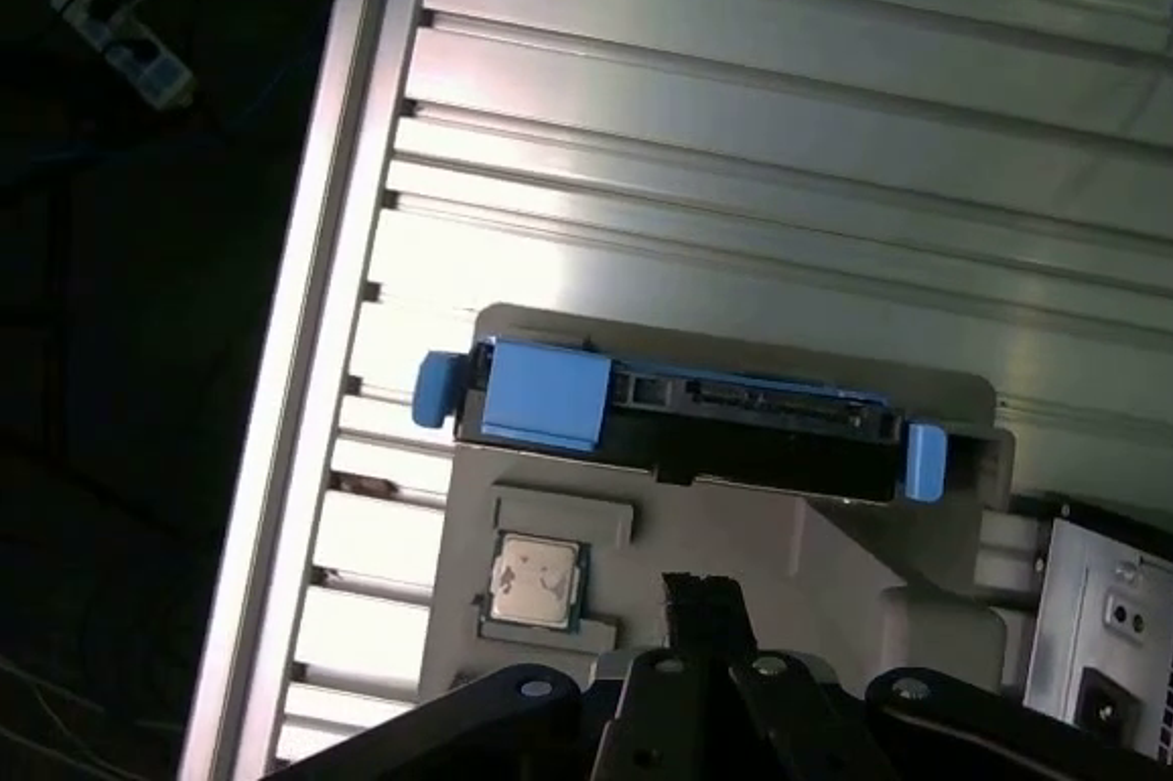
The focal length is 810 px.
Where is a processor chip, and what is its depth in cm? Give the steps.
Location: (536, 577)
Edge pixels: (491, 575), (581, 588)
Size in pixels = sqrt((581 - 491)**2 + (588 - 575)**2) = 91 px
True size ~ 3.6 cm
Distance = focal length * true size / size in pixels = 810 * 3.6 / 91 = 32.0 cm
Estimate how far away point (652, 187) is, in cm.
33.9
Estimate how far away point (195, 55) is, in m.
1.13
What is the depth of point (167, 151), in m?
1.12
